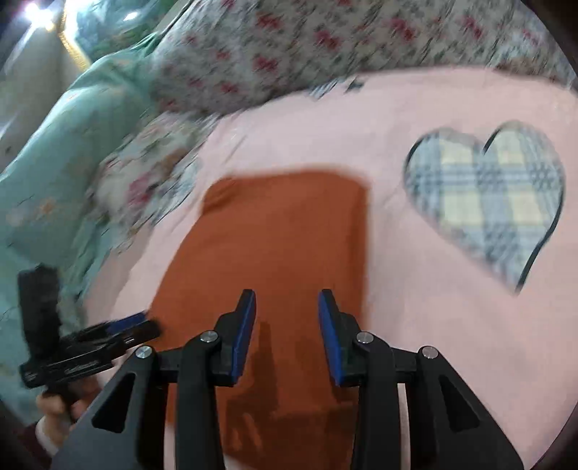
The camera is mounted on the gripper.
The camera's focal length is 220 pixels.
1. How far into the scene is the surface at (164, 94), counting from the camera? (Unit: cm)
49.2
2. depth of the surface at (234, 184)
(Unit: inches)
11.0
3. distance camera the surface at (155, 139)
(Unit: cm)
48.0
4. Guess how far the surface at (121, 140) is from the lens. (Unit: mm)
480
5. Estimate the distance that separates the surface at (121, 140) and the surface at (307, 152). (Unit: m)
0.587
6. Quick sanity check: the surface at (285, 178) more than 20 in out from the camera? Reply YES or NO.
NO
